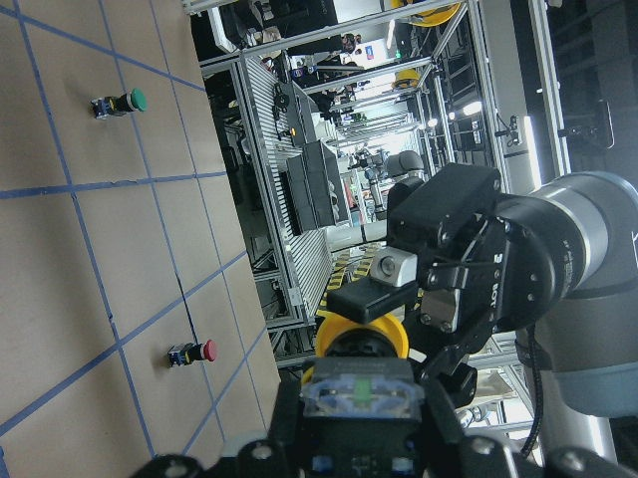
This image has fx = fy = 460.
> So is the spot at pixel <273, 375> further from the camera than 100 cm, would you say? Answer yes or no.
yes
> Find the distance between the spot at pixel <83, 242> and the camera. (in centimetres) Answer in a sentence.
It's about 66.2 cm away.
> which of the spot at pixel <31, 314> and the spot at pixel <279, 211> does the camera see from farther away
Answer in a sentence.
My answer is the spot at pixel <279, 211>.
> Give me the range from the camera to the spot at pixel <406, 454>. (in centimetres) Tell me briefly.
Approximately 12.7 cm.
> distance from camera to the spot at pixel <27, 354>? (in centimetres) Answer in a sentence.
The spot at pixel <27, 354> sits about 52.7 cm away.
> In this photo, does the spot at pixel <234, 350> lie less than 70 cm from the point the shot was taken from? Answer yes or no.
no
